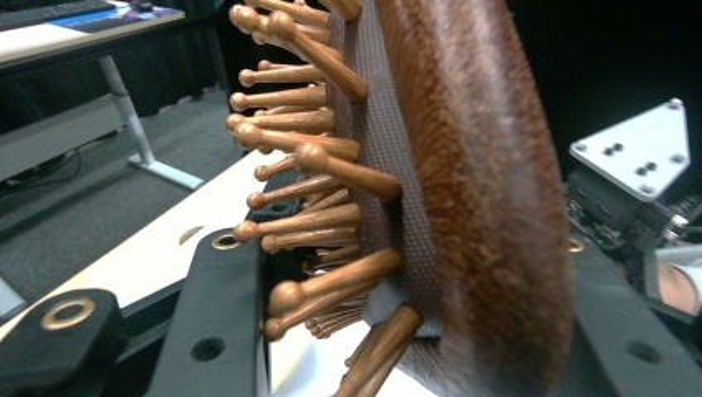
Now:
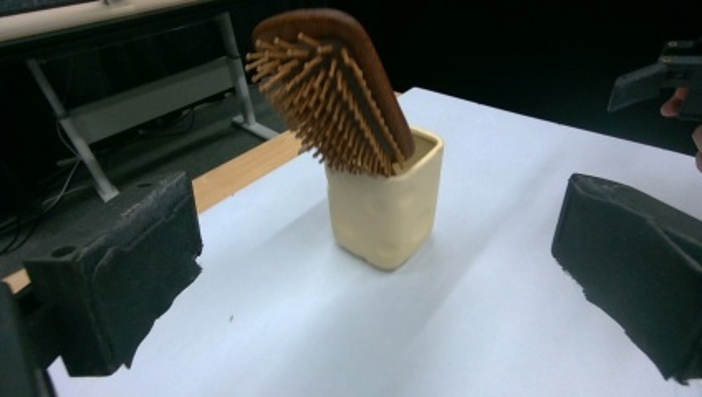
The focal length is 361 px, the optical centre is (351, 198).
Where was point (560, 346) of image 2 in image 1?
out of view
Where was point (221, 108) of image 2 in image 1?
[113, 147]
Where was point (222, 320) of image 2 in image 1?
out of view
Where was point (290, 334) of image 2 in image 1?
out of view
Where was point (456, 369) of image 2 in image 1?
out of view
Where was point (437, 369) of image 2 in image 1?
out of view
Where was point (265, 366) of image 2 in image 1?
out of view
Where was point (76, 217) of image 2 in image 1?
out of view
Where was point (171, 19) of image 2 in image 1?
[25, 70]
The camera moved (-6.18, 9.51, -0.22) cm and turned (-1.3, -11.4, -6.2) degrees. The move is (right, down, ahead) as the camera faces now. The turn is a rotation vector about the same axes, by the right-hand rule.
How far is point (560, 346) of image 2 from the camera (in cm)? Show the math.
Match in image 1: out of view, so can't triangulate
Estimated depth ≈ 27.4 cm
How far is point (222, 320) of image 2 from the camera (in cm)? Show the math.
Match in image 1: out of view, so can't triangulate
Estimated depth ≈ 30.8 cm
